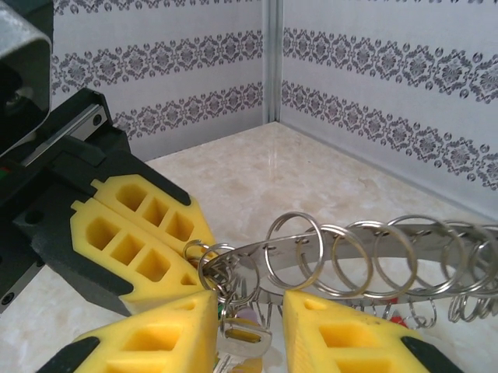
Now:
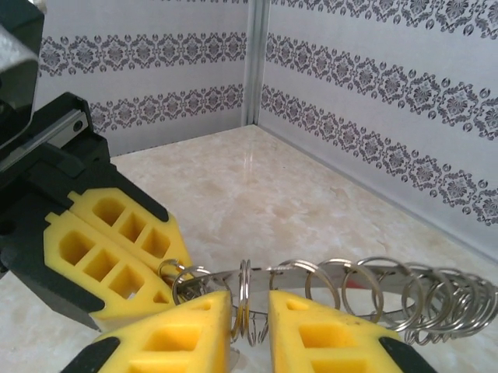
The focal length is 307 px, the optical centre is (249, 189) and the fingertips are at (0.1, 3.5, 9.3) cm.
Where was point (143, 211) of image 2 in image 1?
[165, 196]
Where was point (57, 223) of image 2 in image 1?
[83, 210]
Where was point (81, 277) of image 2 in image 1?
[108, 261]
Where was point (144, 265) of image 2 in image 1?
[169, 248]
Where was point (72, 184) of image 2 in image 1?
[95, 172]
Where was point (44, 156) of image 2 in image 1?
[66, 148]
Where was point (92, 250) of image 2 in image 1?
[117, 235]
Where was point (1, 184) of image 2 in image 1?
[28, 176]
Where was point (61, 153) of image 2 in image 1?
[82, 144]
